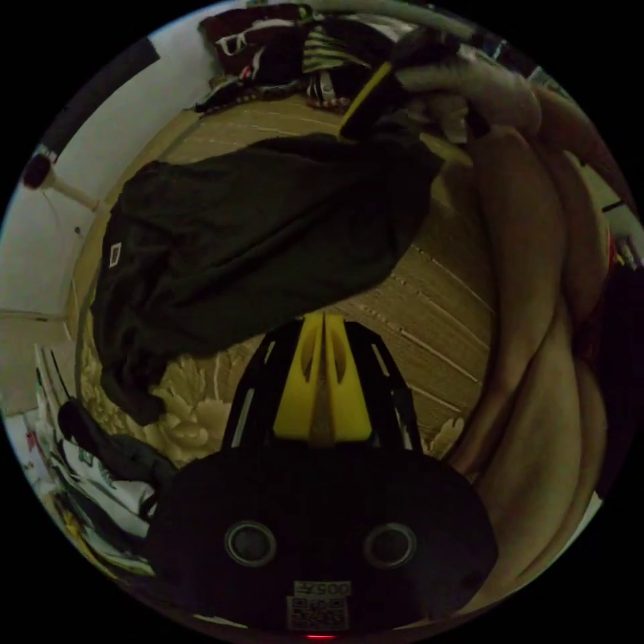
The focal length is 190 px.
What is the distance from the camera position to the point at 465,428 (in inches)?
12.72

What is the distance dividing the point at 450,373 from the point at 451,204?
36.4 centimetres

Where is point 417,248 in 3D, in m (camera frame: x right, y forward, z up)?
(0.172, 0.307, 0.144)

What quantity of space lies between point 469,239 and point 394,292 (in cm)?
23.9

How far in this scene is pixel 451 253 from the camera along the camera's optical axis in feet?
1.023

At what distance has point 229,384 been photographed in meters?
0.290

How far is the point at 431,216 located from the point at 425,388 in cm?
33.8

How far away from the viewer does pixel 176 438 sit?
28.6cm

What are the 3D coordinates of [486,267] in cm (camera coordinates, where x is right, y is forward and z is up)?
(36.1, 31.8, 13.1)

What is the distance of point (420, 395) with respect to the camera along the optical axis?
31.3 centimetres

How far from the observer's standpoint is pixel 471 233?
0.314m

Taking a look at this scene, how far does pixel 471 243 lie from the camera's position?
0.315 metres

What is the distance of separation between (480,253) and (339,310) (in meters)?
0.354

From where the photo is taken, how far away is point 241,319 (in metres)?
0.283

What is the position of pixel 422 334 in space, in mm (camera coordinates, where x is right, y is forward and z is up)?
(176, 311, -13)

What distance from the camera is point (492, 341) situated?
0.322 m

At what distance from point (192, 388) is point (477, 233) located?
0.678 metres

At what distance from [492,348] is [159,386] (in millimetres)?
717
